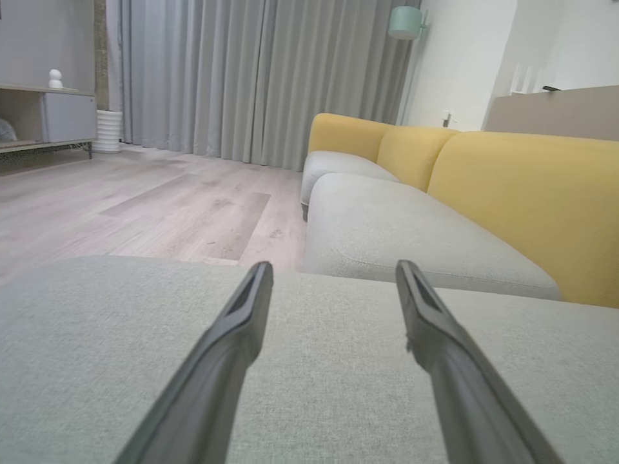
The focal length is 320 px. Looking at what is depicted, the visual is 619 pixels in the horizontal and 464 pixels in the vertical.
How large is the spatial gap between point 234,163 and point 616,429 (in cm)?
346.1

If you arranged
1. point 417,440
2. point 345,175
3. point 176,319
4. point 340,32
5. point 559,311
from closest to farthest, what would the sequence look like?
point 417,440 < point 176,319 < point 559,311 < point 345,175 < point 340,32

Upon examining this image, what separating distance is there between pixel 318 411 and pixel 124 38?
4.058m

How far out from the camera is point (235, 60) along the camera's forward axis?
3.304m

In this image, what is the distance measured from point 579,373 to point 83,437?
0.428m

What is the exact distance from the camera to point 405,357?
0.943 feet

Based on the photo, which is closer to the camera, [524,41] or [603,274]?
[603,274]

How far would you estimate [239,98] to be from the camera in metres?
3.417

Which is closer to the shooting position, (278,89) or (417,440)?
(417,440)

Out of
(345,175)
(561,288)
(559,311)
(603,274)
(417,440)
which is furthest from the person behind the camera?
(345,175)

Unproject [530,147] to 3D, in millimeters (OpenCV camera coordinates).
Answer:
(704, -272, 957)

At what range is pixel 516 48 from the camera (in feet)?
5.251

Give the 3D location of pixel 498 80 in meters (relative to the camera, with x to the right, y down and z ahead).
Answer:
(1.025, -0.826, 1.657)

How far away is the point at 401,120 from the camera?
10.715ft

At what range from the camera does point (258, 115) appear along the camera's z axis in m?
3.467

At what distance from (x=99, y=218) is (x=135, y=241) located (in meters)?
0.325

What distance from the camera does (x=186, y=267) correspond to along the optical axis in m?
0.424

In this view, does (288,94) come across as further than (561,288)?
Yes

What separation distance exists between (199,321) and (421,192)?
1.290 meters

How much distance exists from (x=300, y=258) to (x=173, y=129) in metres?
2.818

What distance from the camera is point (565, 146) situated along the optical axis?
0.827 meters

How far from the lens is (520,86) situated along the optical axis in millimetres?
1635

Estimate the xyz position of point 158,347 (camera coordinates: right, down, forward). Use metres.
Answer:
(-0.127, 0.097, 0.268)
